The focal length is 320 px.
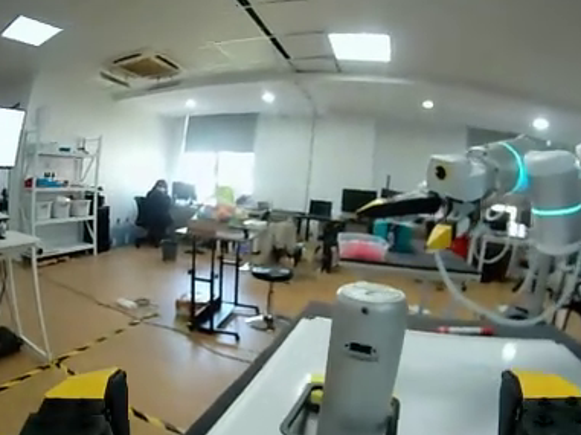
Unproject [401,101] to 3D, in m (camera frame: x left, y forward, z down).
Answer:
(-1.544, 4.182, -1.667)

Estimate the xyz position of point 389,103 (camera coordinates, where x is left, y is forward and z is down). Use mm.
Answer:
(-1400, 4310, -1673)

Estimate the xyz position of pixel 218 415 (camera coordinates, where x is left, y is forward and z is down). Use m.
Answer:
(0.089, 0.321, 0.230)

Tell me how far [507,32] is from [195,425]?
3213 millimetres

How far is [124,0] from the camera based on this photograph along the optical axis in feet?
6.768

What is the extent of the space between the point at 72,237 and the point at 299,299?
342.7 centimetres

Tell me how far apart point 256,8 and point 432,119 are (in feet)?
11.176

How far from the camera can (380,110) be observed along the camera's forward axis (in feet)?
15.403

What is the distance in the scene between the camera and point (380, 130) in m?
4.774

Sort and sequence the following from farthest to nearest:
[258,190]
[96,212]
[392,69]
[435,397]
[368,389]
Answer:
1. [258,190]
2. [96,212]
3. [392,69]
4. [435,397]
5. [368,389]

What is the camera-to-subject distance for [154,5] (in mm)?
2221

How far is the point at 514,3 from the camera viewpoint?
5.196 feet

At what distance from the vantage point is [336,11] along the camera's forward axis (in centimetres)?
236.7

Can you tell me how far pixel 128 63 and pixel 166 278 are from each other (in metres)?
2.742

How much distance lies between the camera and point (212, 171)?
5.306 m

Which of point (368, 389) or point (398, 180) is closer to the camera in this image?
point (368, 389)

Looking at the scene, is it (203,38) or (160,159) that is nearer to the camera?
(203,38)

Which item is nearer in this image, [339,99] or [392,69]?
[392,69]

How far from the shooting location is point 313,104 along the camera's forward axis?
4777 mm

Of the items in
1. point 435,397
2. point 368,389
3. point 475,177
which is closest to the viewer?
point 368,389

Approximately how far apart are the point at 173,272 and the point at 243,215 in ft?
5.751

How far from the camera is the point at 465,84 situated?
10.895ft

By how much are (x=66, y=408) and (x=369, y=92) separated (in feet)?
14.779
